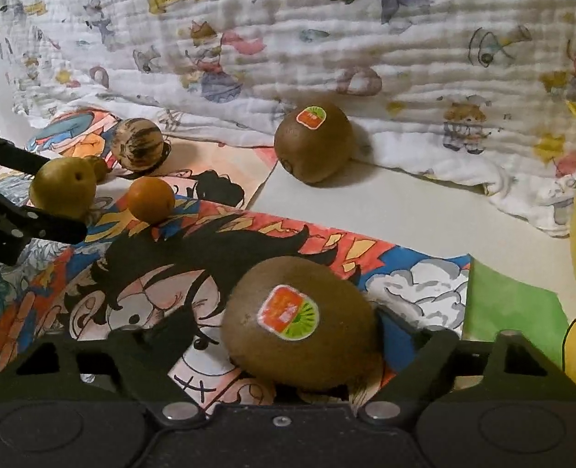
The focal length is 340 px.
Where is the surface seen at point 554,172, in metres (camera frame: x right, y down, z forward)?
(0.214, -0.049, 0.212)

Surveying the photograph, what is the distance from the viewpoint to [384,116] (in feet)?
0.832

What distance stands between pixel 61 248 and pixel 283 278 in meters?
0.199

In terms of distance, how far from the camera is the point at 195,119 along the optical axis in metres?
0.313

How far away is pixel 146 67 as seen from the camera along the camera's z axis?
0.305 m

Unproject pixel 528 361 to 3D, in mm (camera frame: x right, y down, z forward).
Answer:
(59, 31, 65)

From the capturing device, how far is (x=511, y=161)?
0.741 ft

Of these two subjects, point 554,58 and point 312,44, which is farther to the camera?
point 312,44

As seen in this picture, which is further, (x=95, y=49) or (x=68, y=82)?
(x=68, y=82)

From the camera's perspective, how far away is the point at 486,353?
0.241 ft

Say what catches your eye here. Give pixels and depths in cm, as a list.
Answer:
- brown stickered kiwi (302, 324): 11.5 cm

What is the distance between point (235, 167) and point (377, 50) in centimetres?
15.0

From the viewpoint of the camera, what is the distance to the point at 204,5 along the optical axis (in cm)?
23.9

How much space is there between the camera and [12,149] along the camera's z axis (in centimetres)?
21.2

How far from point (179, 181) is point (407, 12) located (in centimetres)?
22.2

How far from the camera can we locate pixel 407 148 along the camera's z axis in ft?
0.843

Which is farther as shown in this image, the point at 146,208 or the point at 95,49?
the point at 95,49

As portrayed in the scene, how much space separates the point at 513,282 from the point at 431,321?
6.7 centimetres
